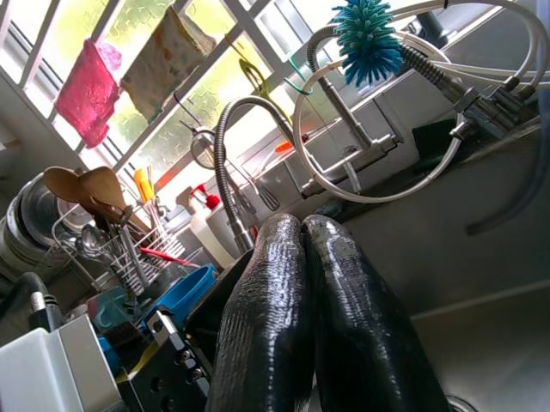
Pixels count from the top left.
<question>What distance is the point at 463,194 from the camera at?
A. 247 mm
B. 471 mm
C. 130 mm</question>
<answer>B</answer>
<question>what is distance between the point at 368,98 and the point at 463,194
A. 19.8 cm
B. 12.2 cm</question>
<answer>A</answer>
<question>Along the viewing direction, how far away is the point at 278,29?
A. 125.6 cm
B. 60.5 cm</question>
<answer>B</answer>
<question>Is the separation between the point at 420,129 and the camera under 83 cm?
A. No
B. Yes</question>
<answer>B</answer>
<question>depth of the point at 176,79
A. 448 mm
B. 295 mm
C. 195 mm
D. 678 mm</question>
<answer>D</answer>
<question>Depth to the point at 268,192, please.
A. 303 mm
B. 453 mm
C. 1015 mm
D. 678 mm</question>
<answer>D</answer>
